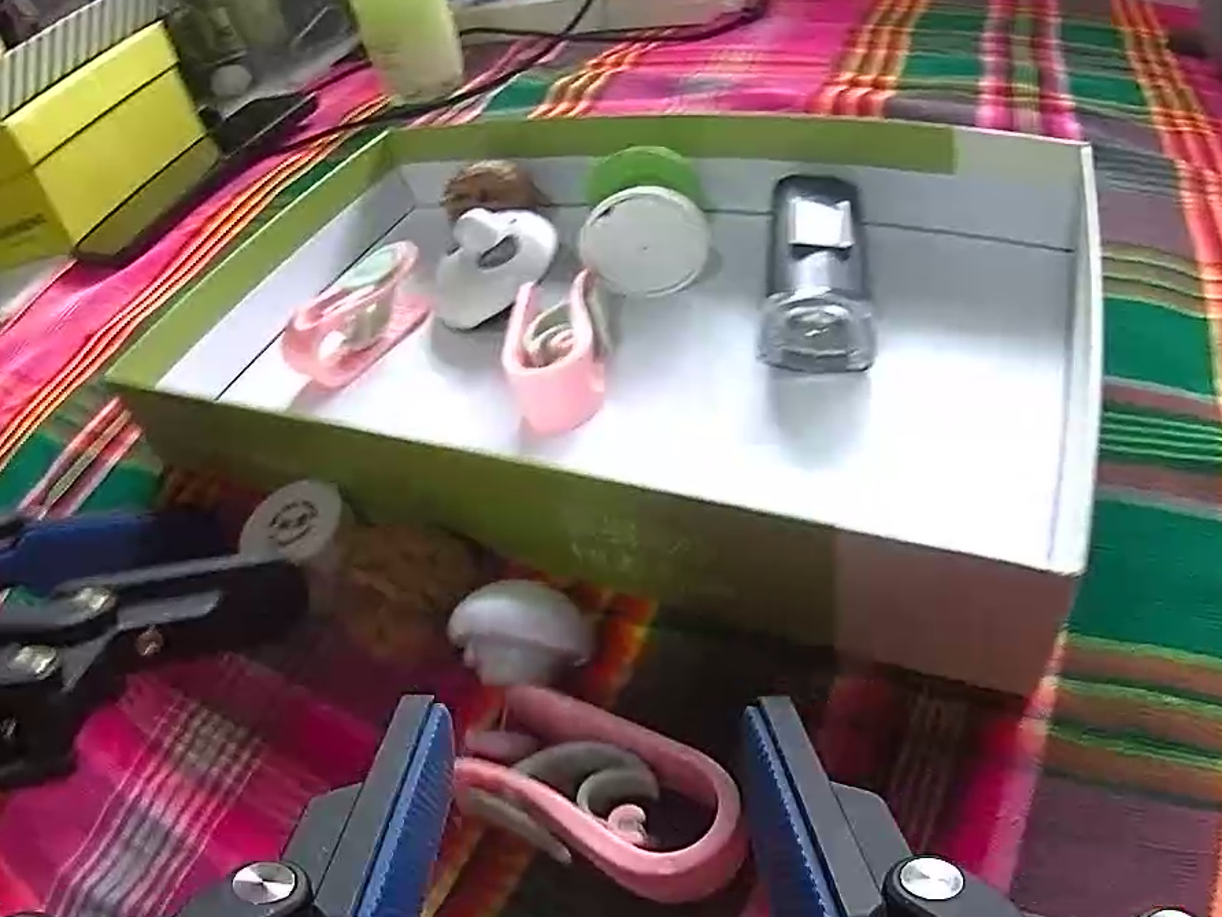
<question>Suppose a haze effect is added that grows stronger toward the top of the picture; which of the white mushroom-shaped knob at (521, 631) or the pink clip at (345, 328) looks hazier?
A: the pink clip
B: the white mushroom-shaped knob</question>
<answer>A</answer>
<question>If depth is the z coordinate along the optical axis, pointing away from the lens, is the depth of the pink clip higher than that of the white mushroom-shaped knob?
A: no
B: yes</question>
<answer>B</answer>
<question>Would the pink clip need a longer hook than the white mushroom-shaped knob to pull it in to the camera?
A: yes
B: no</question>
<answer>A</answer>
